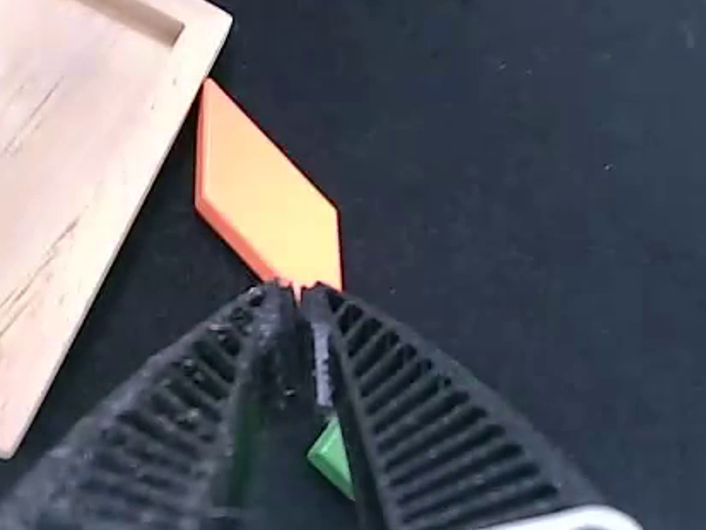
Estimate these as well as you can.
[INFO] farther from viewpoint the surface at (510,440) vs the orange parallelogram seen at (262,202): orange parallelogram seen at (262,202)
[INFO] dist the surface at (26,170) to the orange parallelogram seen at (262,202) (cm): 5.5
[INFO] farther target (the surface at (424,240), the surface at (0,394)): surface at (424,240)
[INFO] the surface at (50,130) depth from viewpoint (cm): 18.5
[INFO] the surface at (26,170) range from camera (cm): 17.9
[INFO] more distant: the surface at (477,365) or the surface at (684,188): surface at (684,188)
